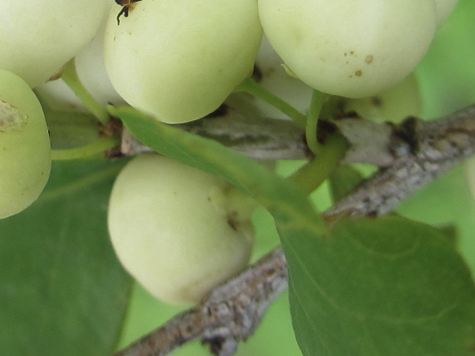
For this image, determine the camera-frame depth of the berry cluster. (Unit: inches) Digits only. 2.5
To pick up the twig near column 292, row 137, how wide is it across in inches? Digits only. 0.1
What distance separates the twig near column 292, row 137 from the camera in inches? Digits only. 2.8
